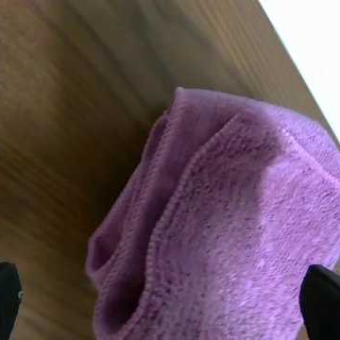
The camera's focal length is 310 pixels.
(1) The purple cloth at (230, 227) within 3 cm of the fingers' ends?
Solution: No
